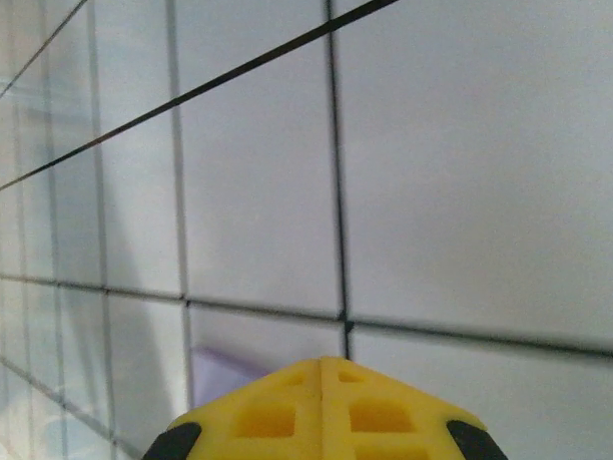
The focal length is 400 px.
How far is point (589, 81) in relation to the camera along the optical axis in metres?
0.09

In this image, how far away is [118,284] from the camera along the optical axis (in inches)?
9.89

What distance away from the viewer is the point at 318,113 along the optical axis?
0.14m

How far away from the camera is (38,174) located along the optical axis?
35.7 centimetres

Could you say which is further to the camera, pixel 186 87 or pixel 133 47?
pixel 133 47

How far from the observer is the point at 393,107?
0.392 ft

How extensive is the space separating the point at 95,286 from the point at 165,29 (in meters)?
0.18

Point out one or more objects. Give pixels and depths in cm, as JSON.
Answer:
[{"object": "paper plane", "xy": [223, 368], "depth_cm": 17.9}]

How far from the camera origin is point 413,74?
0.12 m

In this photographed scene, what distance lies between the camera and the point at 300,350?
14.8 cm

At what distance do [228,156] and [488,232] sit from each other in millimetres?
112

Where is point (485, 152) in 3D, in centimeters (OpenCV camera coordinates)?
(4.7, -2.0, 10.2)

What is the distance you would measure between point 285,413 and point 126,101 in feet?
0.74

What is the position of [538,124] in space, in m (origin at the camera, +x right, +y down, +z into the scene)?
(0.056, -0.025, 0.094)

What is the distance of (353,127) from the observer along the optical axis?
0.425ft

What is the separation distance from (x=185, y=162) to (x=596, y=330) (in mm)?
174

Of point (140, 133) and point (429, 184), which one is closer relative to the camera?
point (429, 184)

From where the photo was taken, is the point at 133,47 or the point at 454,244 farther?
the point at 133,47
